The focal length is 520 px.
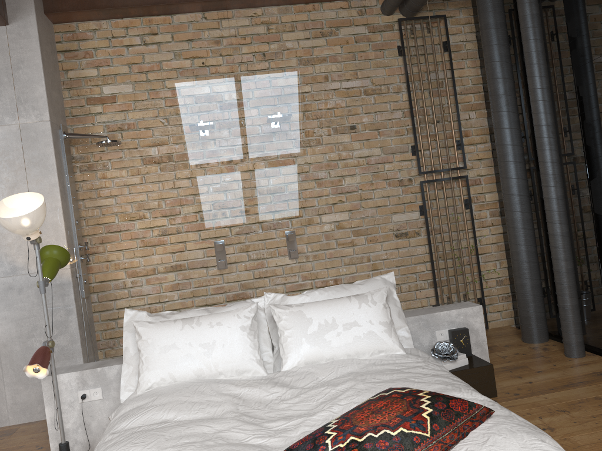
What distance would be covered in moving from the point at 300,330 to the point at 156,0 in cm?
234

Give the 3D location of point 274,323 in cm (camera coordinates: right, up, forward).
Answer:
(-16, -60, 318)

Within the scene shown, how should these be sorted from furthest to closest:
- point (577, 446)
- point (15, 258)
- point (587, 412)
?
1. point (15, 258)
2. point (587, 412)
3. point (577, 446)

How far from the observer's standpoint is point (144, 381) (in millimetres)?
2791

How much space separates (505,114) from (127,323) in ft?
10.5

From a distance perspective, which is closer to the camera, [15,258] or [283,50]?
[283,50]

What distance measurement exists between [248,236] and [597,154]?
7.85 feet

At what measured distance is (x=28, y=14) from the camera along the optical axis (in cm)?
335

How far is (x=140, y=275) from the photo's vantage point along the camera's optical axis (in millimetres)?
3410

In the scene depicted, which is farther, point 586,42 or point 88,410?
point 586,42

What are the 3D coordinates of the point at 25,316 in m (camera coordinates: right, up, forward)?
(-2.07, -0.68, 3.91)

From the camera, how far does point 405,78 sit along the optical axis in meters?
3.66

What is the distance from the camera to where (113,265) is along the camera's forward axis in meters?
3.39

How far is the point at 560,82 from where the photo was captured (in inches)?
148

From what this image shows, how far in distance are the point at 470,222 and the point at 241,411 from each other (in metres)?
3.07

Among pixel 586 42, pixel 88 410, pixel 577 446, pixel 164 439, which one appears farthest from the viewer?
pixel 586 42

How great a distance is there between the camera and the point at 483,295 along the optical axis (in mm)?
4725

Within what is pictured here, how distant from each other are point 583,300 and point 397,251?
1.47m

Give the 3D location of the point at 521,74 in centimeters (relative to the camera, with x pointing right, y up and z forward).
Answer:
(179, 122, 422)

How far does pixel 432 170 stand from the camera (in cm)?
367

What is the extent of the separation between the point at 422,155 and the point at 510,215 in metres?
1.07

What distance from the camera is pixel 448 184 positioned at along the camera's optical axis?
3685 mm
